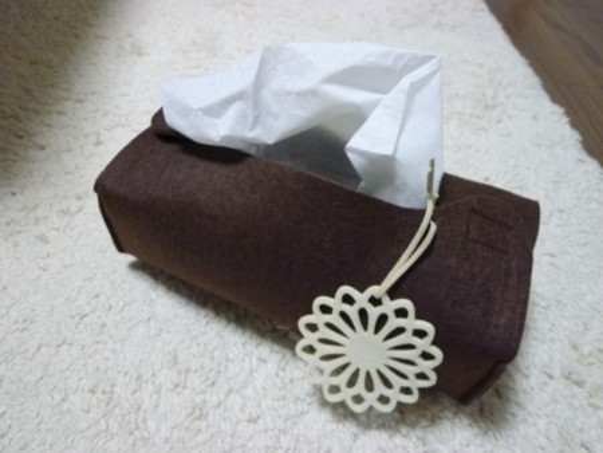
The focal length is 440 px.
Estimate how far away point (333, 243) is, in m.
0.26
